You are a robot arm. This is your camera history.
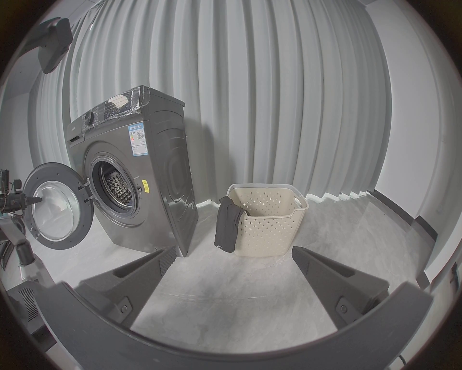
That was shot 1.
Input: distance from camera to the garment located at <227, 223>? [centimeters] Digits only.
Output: 50.7
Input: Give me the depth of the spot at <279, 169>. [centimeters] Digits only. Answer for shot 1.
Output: 102.8
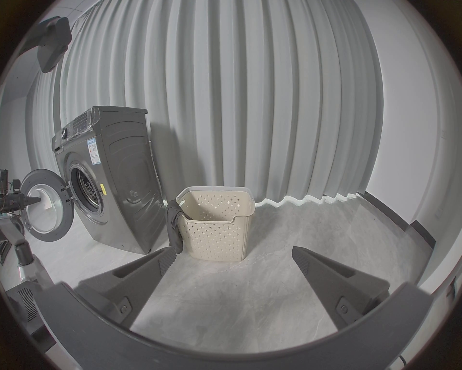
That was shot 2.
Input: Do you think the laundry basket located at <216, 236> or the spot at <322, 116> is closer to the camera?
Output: laundry basket located at <216, 236>
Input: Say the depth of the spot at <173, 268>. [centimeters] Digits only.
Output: 58.7
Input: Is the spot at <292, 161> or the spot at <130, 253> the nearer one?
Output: spot at <130, 253>
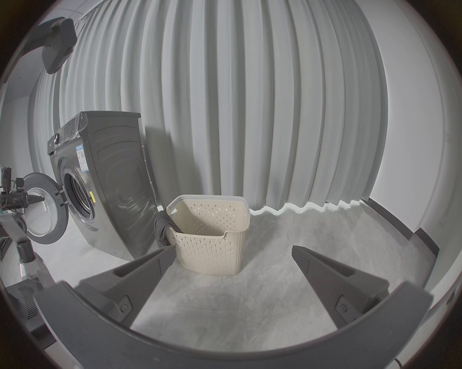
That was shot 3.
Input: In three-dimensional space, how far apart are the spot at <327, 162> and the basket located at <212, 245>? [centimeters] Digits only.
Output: 107.3
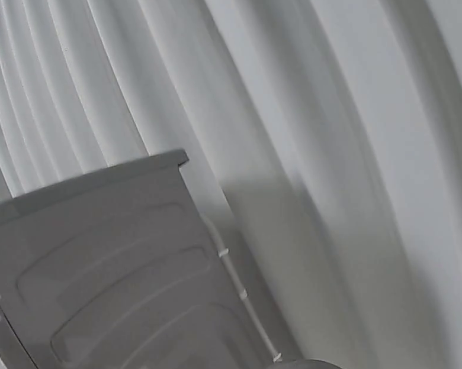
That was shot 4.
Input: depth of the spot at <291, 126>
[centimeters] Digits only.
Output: 59.2
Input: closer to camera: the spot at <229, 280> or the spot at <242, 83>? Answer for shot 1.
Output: spot at <229, 280>
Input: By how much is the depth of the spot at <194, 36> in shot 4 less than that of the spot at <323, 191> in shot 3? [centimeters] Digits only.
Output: 26.1
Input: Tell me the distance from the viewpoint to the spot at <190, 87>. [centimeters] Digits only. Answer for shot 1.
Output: 74.0
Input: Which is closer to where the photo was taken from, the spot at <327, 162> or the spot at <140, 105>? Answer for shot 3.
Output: spot at <140, 105>
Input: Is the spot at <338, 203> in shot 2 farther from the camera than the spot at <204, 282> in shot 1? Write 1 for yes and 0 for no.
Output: 1
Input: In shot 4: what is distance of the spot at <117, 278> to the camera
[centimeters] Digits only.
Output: 43.0
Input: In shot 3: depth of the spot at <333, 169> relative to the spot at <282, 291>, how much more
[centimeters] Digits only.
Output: 42.2
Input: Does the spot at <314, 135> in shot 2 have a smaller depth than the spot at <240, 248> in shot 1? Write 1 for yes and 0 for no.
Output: 0
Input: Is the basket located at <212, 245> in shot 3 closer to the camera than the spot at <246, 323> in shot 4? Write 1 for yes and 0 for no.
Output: 1
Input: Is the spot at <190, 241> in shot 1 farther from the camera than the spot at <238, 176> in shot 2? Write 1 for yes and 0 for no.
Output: 0
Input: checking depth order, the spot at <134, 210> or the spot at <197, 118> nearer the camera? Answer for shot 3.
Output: spot at <134, 210>
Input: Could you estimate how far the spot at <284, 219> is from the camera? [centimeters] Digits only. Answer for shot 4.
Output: 72.9
